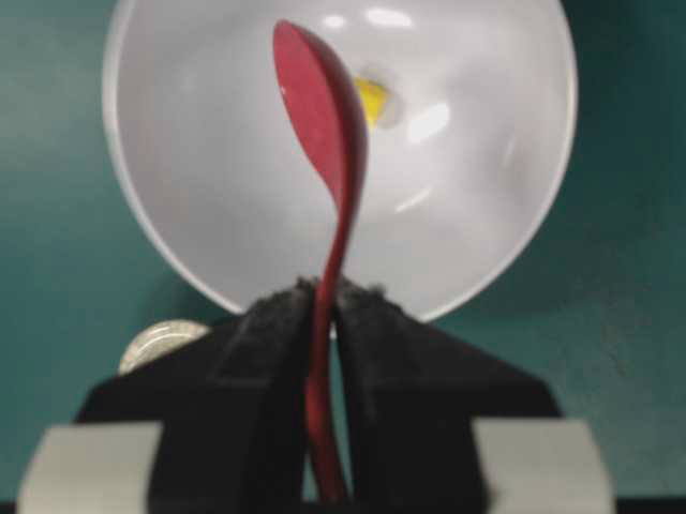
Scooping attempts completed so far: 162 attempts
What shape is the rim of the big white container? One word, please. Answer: Round
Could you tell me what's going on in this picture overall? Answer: A dark gripper with pale blocky parts is holding a red spoon over a shiny white bowl. A small yellow piece sits inside the bowl, partly hidden behind the spoon. Everything is on a dark green-blue surface, with a pale round-edged object partly visible at the lower left.
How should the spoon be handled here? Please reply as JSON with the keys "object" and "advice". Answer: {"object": "spoon", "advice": "Hold it firmly by the handle and move it slowly so it doesn't knock the bowl."}
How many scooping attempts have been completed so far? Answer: So far, 162 attempts have been completed.
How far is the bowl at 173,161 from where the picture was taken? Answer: 10.2 inches
